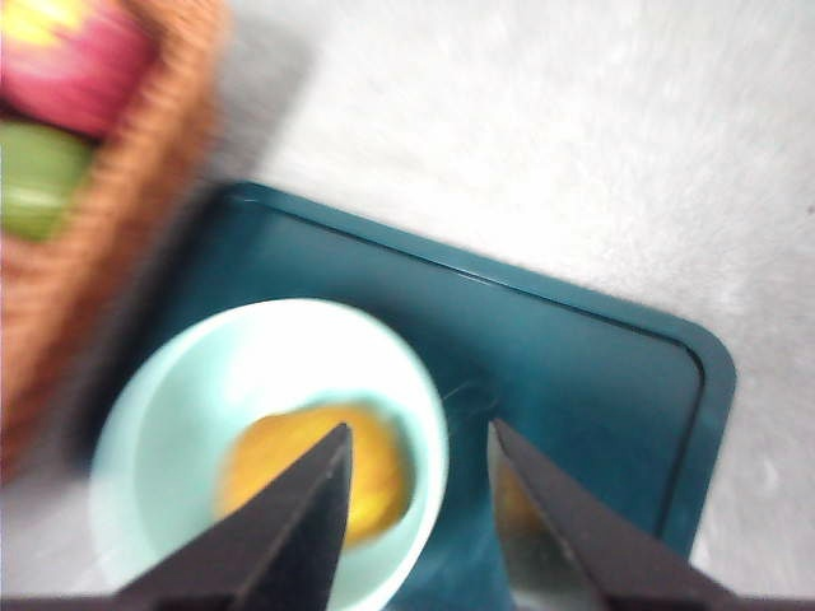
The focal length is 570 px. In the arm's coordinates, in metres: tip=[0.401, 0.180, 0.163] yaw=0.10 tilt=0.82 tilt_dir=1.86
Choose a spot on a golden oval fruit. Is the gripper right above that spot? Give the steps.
Golden oval fruit: pixel (378, 472)
Spot straight below the gripper: (478, 503)
Gap right in the image ≈ -0.033 m
Gap up in the image ≈ 0.007 m
Image right, in the arm's axes = (cos(yaw), sin(yaw)) = (cos(0.10), sin(0.10)) = (0.995, 0.100)
Image up, in the arm's axes = (-sin(yaw), cos(yaw)) = (-0.100, 0.995)
Move = gap right × image right + gap up × image up = -0.033 × (0.995, 0.100) + 0.007 × (-0.100, 0.995) = (-0.034, 0.004) m
New position = tip + move = (0.401, 0.180) + (-0.034, 0.004) = (0.367, 0.184) m
Length of the move = √((-0.034)² + 0.004²) = 0.034 m
Lined up (within 0.02 m)? 0.034 ≥ 0.02, so no
